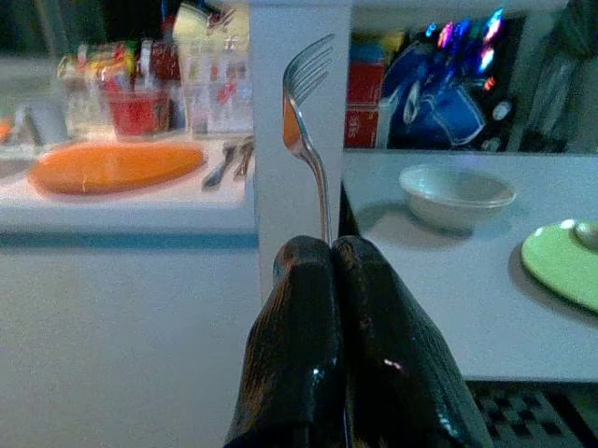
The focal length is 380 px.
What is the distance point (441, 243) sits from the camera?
1.706 ft

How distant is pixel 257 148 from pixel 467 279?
11.25 inches

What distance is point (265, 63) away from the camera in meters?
0.363

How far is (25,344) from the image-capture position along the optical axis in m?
0.536

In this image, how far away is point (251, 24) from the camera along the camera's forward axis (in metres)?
0.349

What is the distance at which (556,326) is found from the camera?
0.373 m

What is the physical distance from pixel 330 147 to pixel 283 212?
9.2 cm

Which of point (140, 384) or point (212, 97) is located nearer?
point (140, 384)

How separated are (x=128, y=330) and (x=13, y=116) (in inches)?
16.22

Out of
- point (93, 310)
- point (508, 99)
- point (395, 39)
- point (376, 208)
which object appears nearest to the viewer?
point (93, 310)

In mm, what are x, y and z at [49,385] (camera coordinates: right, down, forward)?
(-379, 252, 574)

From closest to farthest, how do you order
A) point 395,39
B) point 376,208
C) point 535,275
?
point 535,275, point 376,208, point 395,39

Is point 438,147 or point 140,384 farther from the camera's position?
point 438,147

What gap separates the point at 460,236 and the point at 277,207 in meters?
0.277

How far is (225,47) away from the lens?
0.661 metres

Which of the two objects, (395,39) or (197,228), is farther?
(395,39)

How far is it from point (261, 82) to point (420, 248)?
0.979ft

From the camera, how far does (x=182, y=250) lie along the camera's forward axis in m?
0.466

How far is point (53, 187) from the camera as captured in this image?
0.440 metres

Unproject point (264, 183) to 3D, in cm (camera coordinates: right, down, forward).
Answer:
(-3.7, -4.1, 41.7)

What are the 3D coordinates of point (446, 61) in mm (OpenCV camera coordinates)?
(394, -426, 1004)

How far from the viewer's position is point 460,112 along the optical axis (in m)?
1.013

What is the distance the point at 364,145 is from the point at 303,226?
593 millimetres
